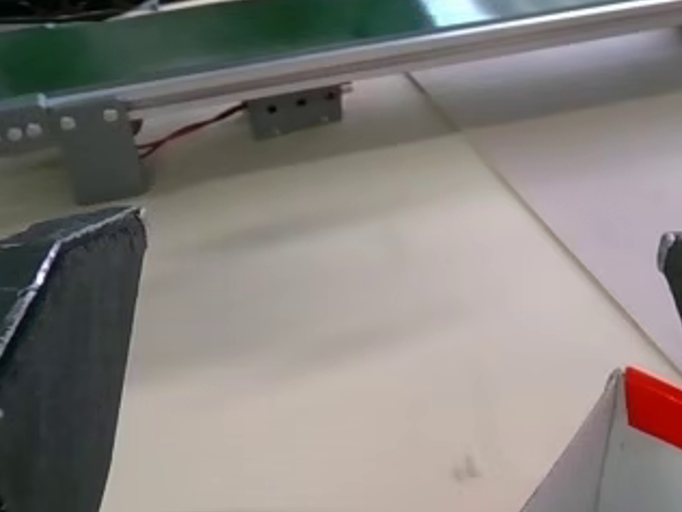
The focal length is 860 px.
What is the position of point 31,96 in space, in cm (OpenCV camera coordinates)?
(-14.4, -7.4, 39.5)

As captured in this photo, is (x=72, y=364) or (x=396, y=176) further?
(x=396, y=176)

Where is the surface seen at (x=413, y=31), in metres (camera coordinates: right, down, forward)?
(0.038, -0.116, 0.439)

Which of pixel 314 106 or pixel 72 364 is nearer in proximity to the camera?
pixel 72 364

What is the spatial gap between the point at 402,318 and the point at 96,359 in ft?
1.022

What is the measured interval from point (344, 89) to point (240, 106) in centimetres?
7.2

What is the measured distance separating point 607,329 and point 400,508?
0.434 feet

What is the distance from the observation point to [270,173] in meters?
0.477

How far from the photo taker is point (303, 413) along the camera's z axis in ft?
1.144

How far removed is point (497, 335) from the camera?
38.2 cm

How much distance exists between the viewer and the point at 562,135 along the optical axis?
0.494 metres

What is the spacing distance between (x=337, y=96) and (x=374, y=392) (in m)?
0.205

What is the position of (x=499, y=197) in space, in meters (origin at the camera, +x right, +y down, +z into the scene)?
(0.085, -0.031, 0.455)

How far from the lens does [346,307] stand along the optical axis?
1.303 ft

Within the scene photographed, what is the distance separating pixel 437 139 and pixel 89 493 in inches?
17.13

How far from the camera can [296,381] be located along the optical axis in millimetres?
363

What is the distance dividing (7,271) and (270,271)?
344mm

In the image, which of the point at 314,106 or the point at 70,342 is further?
the point at 314,106

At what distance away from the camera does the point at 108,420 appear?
0.088 meters

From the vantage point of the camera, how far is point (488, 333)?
0.382m

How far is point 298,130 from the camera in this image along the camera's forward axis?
0.504 meters
